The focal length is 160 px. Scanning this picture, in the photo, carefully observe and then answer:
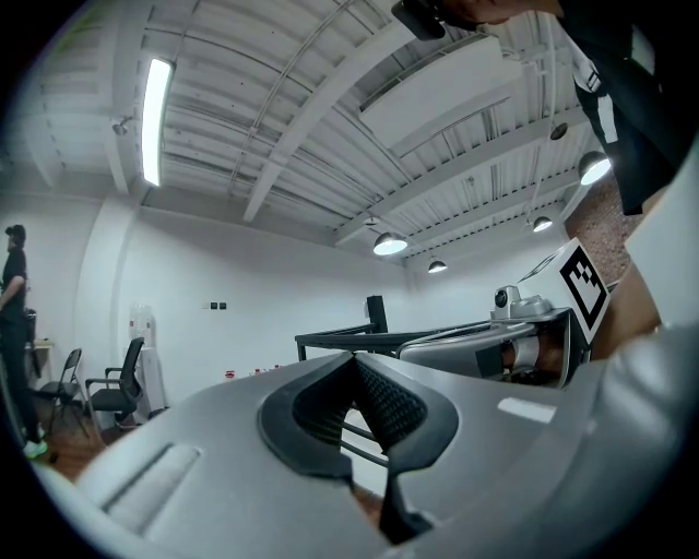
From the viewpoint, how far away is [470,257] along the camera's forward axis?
401.9 centimetres

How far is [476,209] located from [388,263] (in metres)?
2.574

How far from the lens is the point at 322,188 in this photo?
6.704 ft

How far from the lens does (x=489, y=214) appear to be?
2.615m

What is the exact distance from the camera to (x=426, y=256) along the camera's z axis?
4.848 m

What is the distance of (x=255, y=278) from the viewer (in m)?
2.027

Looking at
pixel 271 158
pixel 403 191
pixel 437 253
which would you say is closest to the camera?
pixel 271 158

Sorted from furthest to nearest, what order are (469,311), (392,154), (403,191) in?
1. (469,311)
2. (403,191)
3. (392,154)

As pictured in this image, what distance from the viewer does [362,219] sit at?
2.703m

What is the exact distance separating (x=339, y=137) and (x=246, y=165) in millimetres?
1051

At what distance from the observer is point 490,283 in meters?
3.629

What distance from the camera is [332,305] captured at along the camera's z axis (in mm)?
2820

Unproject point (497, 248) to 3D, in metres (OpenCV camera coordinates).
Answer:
(3.960, -0.798, 3.526)

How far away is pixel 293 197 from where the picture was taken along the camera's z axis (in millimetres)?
2070

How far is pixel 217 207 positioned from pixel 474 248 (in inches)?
223.30

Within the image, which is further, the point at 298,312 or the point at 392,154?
the point at 298,312

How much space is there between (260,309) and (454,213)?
3.947m

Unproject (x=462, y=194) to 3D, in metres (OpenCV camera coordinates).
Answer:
(1.982, -1.471, 2.396)

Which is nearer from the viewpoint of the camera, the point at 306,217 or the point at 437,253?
the point at 306,217

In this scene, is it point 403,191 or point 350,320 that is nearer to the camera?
point 403,191

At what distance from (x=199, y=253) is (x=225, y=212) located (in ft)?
2.135

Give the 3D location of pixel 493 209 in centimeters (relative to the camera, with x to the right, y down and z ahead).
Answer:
(288.1, -139.3, 255.9)

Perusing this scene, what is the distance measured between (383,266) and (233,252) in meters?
3.454
